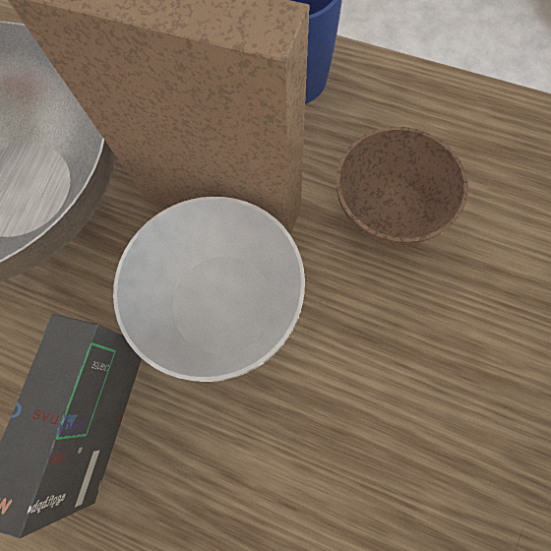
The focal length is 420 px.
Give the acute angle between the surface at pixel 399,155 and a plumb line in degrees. 26 degrees.
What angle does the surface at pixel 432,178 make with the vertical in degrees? 28 degrees.
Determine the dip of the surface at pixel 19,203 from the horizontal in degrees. 0 degrees.
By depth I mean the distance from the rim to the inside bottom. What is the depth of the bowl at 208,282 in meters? 0.06 m.
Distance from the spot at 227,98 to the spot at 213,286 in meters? 0.16 m.
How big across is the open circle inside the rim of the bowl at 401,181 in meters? 0.09 m.
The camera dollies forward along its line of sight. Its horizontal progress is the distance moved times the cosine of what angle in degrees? 72 degrees.
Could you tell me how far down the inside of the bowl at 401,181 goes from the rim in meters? 0.04 m.
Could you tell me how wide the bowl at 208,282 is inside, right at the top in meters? 0.12 m.
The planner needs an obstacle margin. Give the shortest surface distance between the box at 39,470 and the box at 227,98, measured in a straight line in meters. 0.12 m.
